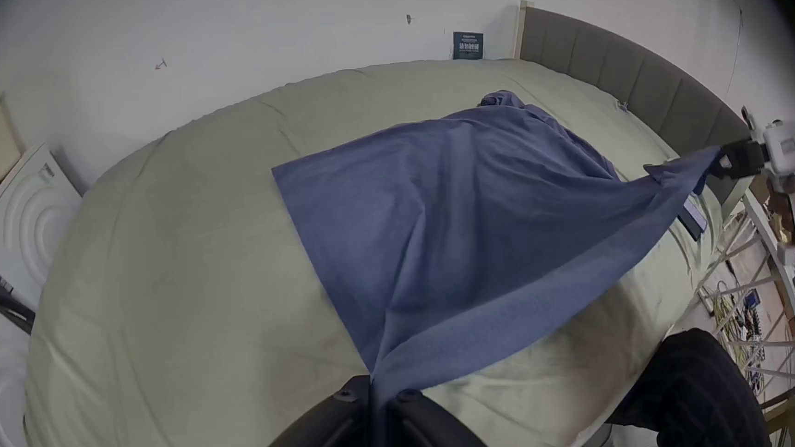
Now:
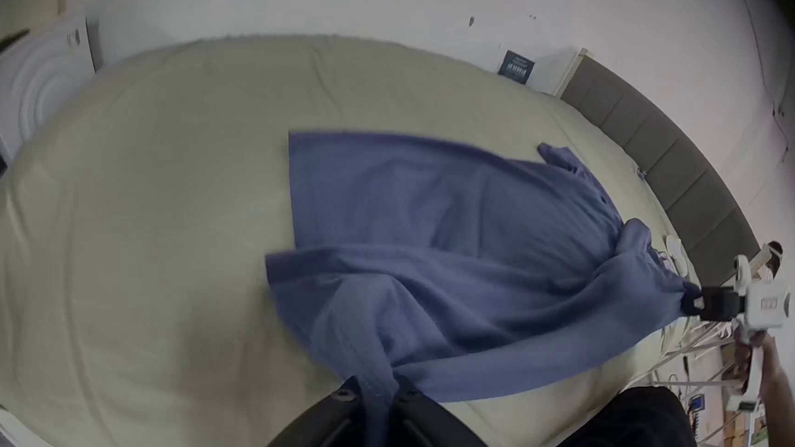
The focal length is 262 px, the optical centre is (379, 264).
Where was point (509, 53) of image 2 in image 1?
[456, 34]
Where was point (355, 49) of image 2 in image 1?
[315, 97]
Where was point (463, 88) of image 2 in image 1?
[428, 99]
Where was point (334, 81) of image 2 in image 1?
[311, 148]
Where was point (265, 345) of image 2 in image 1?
hidden
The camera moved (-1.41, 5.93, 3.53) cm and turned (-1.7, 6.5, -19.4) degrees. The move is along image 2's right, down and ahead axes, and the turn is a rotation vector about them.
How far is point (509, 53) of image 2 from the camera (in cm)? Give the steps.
Same point in image 1: (456, 34)
Lens distortion: too large to triangulate
Depth ≈ 84.2 cm
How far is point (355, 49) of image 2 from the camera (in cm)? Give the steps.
Same point in image 1: (315, 97)
Lens distortion: too large to triangulate
Depth ≈ 56.6 cm
